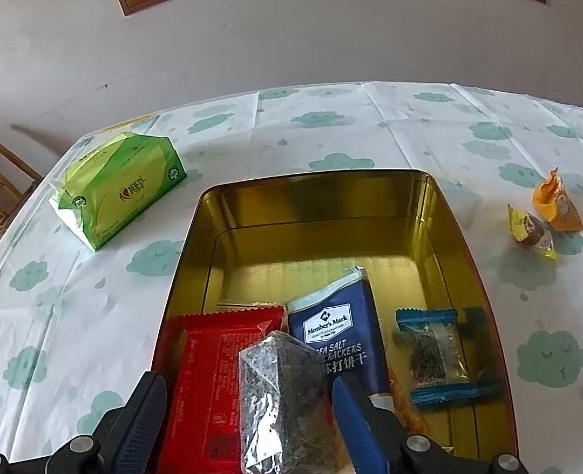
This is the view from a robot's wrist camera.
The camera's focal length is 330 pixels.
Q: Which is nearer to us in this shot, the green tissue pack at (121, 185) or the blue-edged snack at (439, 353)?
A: The blue-edged snack, it seems.
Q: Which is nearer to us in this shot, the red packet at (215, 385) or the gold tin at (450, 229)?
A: The red packet, it seems.
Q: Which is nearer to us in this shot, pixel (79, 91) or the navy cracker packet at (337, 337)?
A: The navy cracker packet at (337, 337), it seems.
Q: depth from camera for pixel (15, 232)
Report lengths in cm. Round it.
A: Somewhere near 36 cm.
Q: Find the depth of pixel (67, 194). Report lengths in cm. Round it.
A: I'd say 28 cm.
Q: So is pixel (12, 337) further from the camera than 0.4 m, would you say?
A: no
